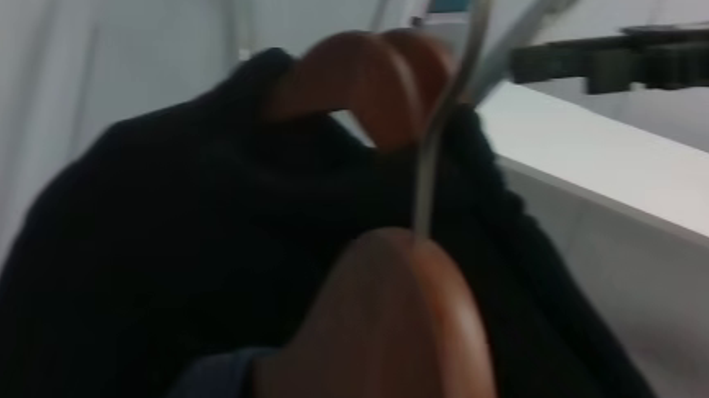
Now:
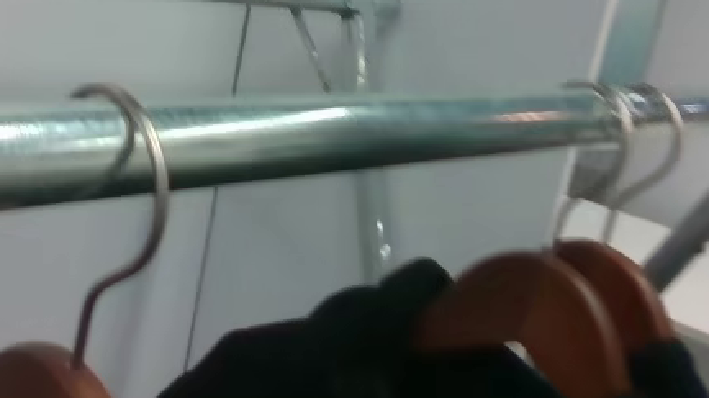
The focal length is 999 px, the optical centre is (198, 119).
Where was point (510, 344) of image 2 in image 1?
[339, 115]
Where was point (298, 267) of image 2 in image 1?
[171, 97]
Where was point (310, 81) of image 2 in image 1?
out of view
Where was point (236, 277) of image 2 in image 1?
[113, 108]
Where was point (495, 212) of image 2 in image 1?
hidden
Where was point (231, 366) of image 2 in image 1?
[109, 146]
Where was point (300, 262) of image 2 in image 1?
[173, 92]
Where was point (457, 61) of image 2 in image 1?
out of view
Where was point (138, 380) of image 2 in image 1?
[20, 201]
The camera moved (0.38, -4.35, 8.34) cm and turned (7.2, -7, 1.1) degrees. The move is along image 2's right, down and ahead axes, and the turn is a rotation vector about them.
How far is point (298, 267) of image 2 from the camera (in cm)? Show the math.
In image 1: (171, 97)
Lens distortion: small
Corrected for the turn = (171, 97) rotated by (-7.2, 7, -1.1) degrees = (294, 223)
Shift in y = 223 − 267 = -44 px
Pixels from centre = 223 − 119 = 104 px
Depth = (focal length × move down − pixels from centre × move ahead) / shift = (999 × (-4.35) − 104 × 8.34) / (-44) = (-4345.65 − 867.36) / (-44) = -5213.01 / (-44) = 118.5 cm
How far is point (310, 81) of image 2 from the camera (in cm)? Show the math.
In image 1: out of view, so can't triangulate
Estimated depth ≈ 115.5 cm
